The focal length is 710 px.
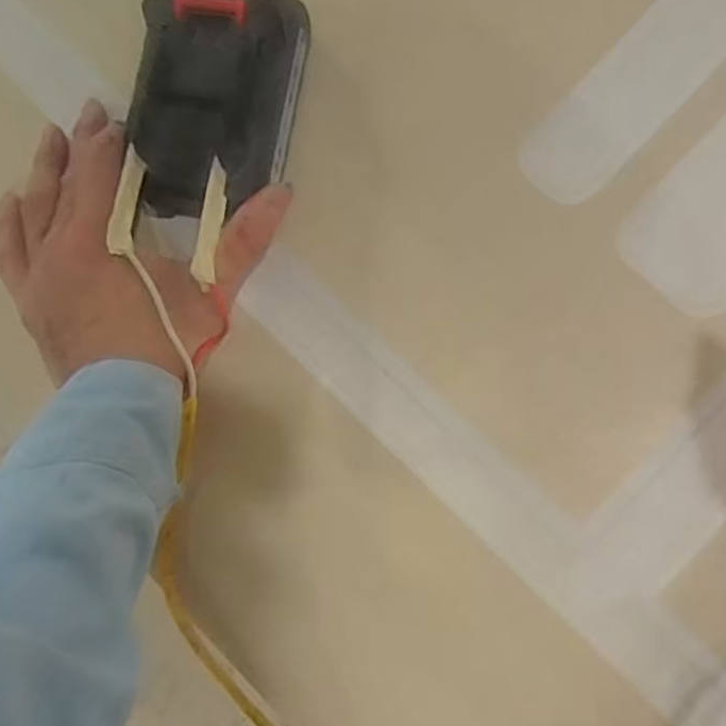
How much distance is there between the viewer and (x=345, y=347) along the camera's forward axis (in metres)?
0.357

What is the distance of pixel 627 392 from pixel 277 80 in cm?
22.4

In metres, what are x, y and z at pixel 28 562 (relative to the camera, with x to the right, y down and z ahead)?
(-0.112, 0.067, 0.241)

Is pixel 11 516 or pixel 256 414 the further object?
pixel 256 414

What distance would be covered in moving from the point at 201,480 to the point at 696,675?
24.7cm

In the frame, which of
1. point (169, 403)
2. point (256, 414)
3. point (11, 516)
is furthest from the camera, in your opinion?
point (256, 414)

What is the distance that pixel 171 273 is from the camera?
1.068 feet

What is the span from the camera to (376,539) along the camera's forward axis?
34.6cm

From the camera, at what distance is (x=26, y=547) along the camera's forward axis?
244mm

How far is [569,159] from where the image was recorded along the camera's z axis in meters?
0.354

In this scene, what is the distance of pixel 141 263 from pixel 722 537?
11.57 inches

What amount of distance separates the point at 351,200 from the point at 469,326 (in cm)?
8.8

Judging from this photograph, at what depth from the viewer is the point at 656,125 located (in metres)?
0.349

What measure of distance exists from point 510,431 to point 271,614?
5.71 inches

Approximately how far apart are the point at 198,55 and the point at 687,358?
0.883ft

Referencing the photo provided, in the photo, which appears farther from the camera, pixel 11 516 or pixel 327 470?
pixel 327 470

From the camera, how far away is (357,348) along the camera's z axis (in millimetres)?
357

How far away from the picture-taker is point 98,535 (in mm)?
259

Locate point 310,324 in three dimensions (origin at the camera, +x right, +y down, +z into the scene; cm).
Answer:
(-2.6, -1.9, 35.7)

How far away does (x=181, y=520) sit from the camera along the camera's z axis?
341 mm

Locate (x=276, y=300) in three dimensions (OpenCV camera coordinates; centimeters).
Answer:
(-4.3, -3.1, 35.8)

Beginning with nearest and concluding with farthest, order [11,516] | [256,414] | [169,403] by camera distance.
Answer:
[11,516] → [169,403] → [256,414]
